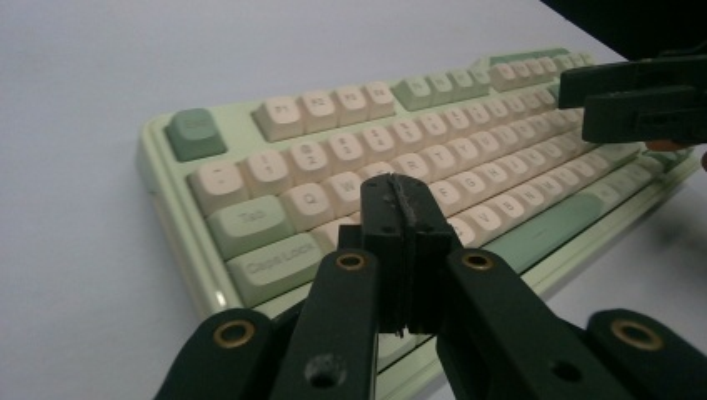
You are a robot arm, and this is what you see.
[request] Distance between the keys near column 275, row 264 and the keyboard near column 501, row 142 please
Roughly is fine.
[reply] 0.15 m.
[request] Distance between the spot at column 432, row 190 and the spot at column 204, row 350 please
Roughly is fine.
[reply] 0.13 m.
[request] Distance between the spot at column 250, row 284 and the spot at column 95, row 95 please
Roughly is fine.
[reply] 0.15 m.
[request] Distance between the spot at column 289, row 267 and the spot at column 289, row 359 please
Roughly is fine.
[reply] 0.07 m.
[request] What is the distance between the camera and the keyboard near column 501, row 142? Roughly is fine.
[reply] 0.21 m.
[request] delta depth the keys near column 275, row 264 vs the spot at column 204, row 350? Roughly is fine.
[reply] 0.07 m.
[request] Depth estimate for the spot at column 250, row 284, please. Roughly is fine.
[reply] 0.12 m.
